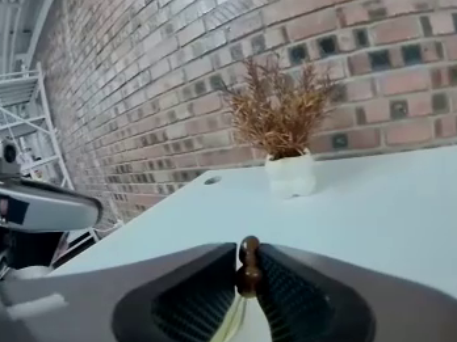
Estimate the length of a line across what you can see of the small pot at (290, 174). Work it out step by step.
Actual size ~ 8.5 cm
Edge pixels: (268, 178), (313, 171)
Size in pixels = sqrt((313 - 268)**2 + (178 - 171)**2) = 46 px
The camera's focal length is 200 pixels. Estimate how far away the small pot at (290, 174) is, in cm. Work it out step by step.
Depth = focal length * actual size / size in pixels = 200 * 8.5 / 46 = 37.0 cm
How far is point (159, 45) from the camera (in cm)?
64.1
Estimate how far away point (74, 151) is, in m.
1.359
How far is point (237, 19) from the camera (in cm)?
49.6
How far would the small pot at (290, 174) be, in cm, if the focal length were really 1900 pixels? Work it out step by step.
Depth = focal length * actual size / size in pixels = 1900 * 8.5 / 46 = 351.1 cm
